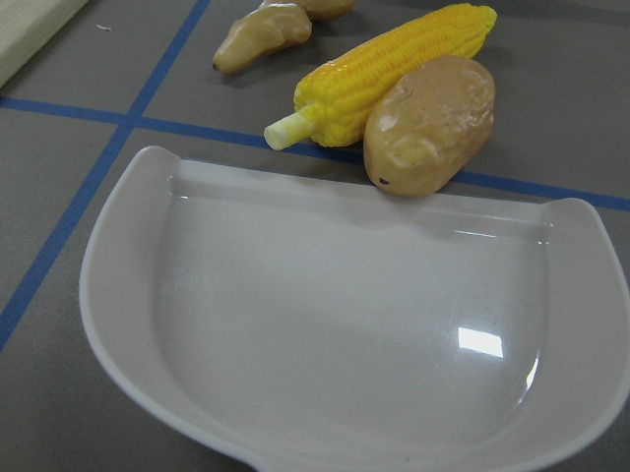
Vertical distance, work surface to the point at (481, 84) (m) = 0.05
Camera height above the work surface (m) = 0.20
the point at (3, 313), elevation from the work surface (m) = 0.00
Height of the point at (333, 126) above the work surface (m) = 0.03
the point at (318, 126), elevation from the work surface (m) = 0.03
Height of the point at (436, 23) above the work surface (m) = 0.04
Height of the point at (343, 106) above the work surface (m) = 0.04
